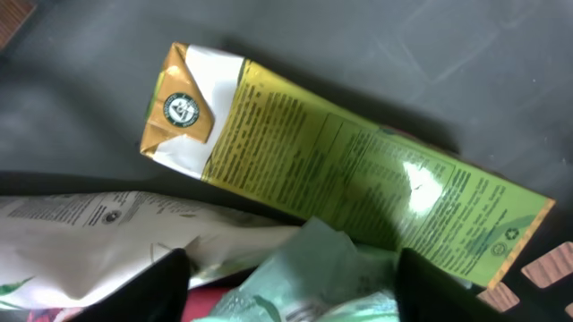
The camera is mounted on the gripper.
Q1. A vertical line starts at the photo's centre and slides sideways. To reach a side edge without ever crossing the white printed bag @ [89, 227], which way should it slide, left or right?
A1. Right.

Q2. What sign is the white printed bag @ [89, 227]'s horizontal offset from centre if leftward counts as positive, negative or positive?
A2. Positive.

